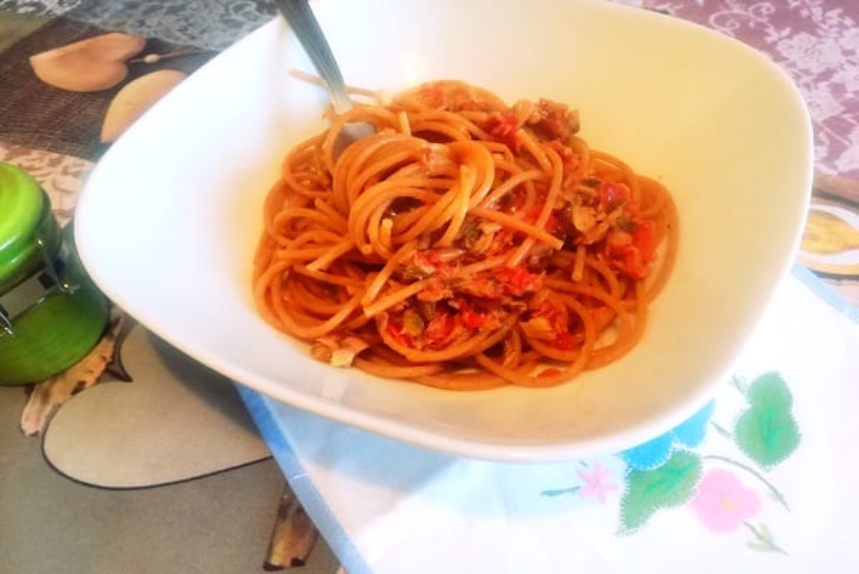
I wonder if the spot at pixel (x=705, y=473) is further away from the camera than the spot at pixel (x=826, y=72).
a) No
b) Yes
a)
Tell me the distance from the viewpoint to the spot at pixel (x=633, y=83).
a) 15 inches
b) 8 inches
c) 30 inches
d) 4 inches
a)
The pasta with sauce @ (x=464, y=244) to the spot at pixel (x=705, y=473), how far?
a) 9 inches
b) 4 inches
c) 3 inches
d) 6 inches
b)
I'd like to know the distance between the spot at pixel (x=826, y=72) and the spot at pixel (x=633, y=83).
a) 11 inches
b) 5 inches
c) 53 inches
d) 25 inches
b)
